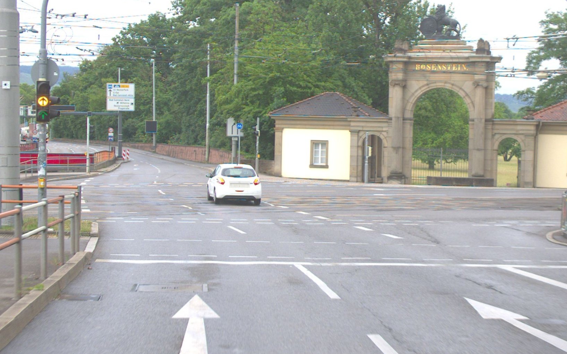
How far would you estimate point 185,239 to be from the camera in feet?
84.6

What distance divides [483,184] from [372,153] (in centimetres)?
1150

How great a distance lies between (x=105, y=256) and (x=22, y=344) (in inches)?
397

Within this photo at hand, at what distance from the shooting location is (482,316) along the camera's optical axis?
1312 centimetres

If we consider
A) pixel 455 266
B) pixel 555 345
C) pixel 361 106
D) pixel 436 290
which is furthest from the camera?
pixel 361 106

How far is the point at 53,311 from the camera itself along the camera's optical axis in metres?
12.6

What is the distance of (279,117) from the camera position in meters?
77.3

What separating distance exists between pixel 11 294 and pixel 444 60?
60422 millimetres

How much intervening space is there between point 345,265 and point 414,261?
1754 mm

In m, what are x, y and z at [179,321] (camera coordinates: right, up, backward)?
(-1.09, -1.51, -12.50)

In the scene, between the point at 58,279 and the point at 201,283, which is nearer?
the point at 58,279

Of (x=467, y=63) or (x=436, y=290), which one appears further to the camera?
(x=467, y=63)

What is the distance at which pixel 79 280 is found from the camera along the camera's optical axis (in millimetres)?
15200

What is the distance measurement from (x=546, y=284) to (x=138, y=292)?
605 cm

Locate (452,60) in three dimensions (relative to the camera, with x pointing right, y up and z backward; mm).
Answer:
(10227, 7007, -71873)

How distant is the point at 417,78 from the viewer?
7291 cm

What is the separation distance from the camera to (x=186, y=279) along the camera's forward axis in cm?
1679

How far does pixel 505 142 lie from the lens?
71710mm

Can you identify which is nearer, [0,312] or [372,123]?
[0,312]

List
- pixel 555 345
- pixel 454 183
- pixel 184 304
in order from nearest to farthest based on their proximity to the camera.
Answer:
pixel 555 345 < pixel 184 304 < pixel 454 183

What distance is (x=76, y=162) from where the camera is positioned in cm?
7203

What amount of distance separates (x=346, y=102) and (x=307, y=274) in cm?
6085

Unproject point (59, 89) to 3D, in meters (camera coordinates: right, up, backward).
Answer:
(-4.40, 1.71, -23.38)
